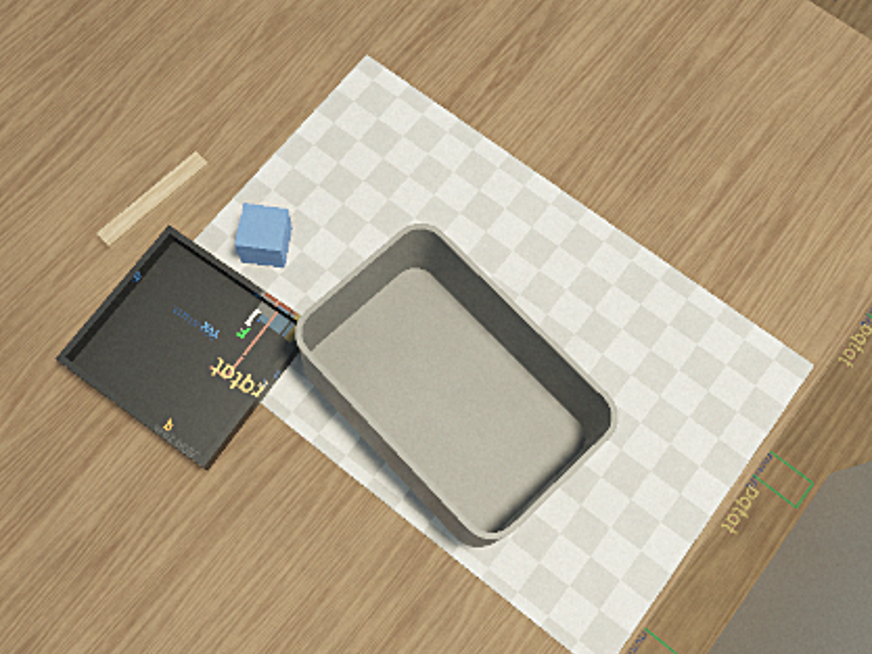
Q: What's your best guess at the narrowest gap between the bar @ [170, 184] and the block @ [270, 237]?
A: 0.060m.
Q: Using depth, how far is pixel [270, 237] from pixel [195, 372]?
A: 0.119m.
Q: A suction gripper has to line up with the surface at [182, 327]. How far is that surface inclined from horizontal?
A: 0 deg.
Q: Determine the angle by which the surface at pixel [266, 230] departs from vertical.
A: 90 deg.
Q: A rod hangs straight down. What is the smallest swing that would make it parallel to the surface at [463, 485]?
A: 90 deg.
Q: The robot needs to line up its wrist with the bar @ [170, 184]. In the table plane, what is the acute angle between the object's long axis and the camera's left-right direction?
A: 46 deg.
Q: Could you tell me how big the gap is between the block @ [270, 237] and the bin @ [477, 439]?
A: 0.062m.
